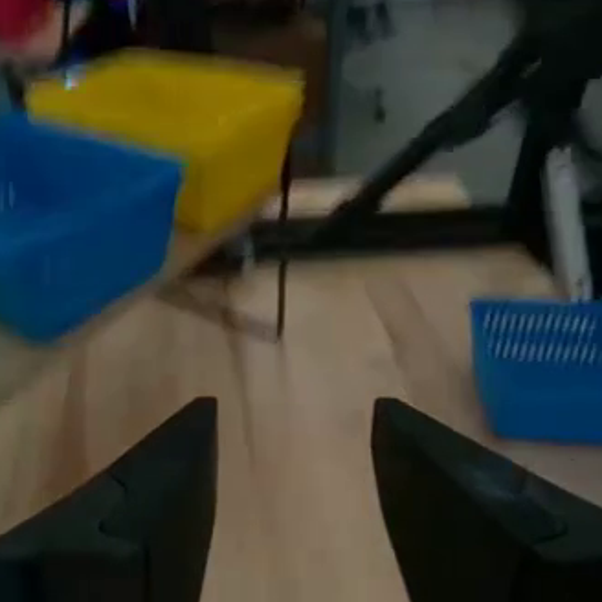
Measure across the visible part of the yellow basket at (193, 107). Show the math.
Physical size ≈ 16.4 cm
Edge pixels: (32, 114), (282, 156)
Size in the image = √((282 - 32)² + (156 - 114)²) = 254 px
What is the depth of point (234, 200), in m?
0.377
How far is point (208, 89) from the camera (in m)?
0.427
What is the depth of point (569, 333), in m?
0.482
